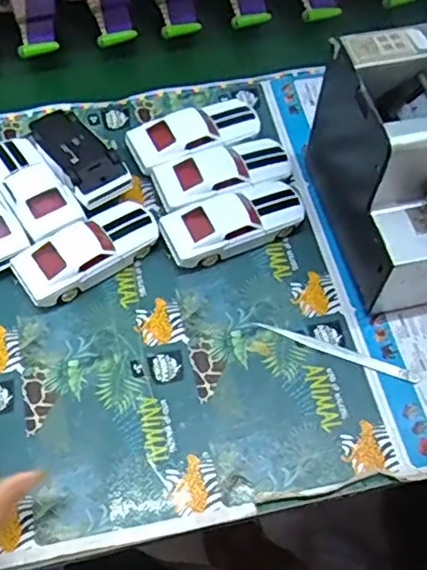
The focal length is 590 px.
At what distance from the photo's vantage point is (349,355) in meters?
0.51

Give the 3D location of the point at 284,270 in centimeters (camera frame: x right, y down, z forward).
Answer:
(6.4, -1.2, 55.0)

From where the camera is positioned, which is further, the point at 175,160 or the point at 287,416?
the point at 175,160

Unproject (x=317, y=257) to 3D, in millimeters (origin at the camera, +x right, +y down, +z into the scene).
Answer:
(96, -24, 559)

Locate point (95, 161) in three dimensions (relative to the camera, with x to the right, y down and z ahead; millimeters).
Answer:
(-110, -112, 559)

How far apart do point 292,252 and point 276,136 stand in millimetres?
148

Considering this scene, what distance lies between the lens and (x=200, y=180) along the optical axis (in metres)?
0.56

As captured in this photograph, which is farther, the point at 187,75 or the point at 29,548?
the point at 187,75

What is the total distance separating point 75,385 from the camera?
1.585 ft

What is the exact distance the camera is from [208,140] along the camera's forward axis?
60.5 centimetres

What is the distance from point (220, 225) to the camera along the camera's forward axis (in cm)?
53.4

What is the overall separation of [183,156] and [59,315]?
190mm

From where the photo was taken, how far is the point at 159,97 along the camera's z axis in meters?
0.67

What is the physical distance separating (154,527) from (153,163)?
33.4cm

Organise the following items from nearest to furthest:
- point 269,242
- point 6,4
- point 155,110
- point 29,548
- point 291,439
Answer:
point 29,548, point 291,439, point 269,242, point 155,110, point 6,4

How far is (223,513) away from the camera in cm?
43.0

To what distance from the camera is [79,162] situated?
0.56m

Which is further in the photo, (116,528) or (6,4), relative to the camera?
(6,4)

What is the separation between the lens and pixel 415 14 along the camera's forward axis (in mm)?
723

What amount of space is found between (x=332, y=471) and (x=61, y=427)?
21.7cm

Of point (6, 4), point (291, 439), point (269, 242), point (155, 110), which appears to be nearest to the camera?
point (291, 439)

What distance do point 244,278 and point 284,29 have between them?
36.3 centimetres

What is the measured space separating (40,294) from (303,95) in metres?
0.36
